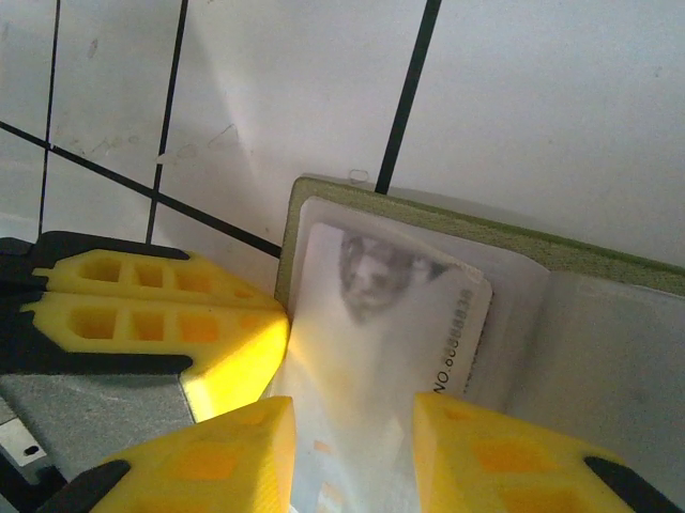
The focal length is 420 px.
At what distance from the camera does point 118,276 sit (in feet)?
0.40

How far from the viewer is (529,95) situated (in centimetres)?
9.2

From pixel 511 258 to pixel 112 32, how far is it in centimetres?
18.8

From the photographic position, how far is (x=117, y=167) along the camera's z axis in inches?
7.26

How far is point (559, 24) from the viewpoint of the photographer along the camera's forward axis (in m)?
0.09

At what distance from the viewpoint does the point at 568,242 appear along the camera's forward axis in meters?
0.09

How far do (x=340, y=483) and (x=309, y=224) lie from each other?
0.242ft

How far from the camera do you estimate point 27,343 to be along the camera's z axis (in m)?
0.09

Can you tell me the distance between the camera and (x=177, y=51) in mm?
157

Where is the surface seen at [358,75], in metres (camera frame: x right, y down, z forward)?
(0.004, -0.051, 0.116)

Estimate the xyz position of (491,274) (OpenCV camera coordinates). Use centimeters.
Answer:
(3.4, 0.3, 9.6)

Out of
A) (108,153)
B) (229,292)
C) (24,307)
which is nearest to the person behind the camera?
(24,307)

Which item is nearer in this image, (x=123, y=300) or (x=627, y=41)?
(x=627, y=41)

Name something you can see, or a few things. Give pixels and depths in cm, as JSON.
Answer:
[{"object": "card", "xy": [369, 321], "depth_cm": 10.8}]

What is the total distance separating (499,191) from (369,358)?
0.05 metres

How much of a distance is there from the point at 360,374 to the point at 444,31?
3.47 inches

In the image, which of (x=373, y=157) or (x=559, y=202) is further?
(x=373, y=157)

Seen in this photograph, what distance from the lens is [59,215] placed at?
0.715 feet
